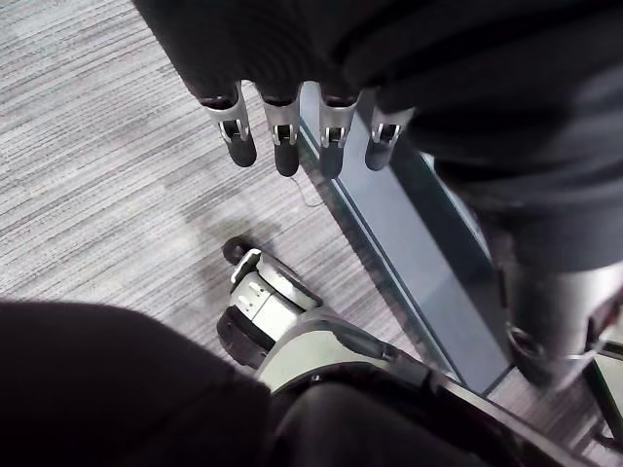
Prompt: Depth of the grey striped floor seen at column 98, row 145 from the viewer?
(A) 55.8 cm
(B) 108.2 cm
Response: (A)

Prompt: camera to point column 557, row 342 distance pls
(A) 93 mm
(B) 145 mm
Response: (A)

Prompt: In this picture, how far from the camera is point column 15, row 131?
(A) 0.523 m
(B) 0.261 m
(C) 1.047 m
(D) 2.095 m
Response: (A)

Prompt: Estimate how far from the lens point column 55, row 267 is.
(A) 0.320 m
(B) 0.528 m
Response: (B)

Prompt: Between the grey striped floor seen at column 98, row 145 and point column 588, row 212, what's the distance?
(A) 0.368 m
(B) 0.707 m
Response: (B)

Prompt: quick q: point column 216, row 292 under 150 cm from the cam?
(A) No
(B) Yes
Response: (B)

